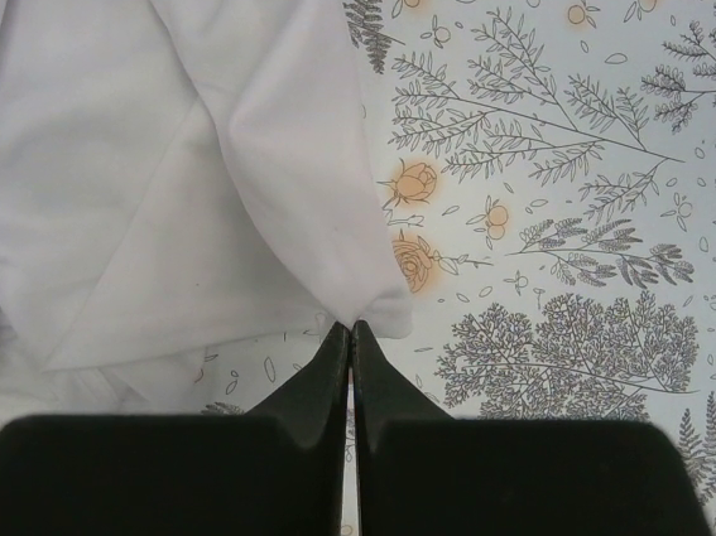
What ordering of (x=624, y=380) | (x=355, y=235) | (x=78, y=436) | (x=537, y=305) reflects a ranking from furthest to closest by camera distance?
(x=624, y=380), (x=537, y=305), (x=355, y=235), (x=78, y=436)

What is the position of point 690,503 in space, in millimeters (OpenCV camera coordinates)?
(21, 15, 30)

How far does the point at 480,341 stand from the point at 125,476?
0.766ft

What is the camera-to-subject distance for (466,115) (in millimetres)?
225

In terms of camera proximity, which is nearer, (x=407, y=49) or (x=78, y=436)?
(x=78, y=436)

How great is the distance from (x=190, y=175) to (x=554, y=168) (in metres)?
0.168

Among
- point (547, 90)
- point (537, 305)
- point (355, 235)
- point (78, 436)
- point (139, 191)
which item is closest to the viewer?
point (78, 436)

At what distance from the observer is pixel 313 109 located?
0.591 feet

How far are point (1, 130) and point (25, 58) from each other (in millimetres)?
29

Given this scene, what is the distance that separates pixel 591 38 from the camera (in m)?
0.229

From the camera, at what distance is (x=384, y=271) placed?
0.182 metres

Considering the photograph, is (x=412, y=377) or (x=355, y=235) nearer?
(x=355, y=235)

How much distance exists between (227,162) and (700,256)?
0.250 meters

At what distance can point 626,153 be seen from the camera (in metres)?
0.245

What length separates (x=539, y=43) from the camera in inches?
8.84

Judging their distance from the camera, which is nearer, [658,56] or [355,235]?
[355,235]

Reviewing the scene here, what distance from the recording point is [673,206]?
0.842 feet

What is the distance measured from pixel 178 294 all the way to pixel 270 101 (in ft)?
0.296

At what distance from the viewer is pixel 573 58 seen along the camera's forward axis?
0.753ft

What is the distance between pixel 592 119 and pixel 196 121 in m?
0.183

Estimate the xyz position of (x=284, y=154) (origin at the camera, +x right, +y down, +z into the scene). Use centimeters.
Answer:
(-2.6, -4.0, 17.3)

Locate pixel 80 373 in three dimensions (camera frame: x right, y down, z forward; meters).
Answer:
(-0.117, 0.044, 0.206)

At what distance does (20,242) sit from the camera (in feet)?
0.614
